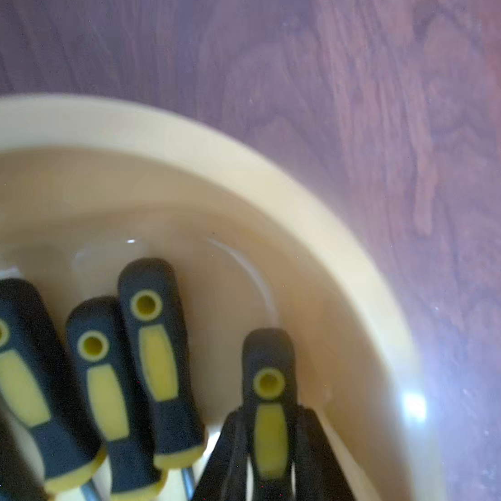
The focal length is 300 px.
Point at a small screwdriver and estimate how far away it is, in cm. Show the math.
Position in the image: (151, 306)
Opposite edges: (142, 384), (189, 374)
Span in pixels = sqrt((189 - 142)^2 + (384 - 374)^2) = 48 px
Actual span: about 1.4 cm
Depth = focal length * actual span / span in pixels = 300 * 1.4 / 48 = 8.8 cm
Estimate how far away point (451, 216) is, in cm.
11.1
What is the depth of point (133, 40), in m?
0.096
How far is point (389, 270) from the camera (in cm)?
11.1
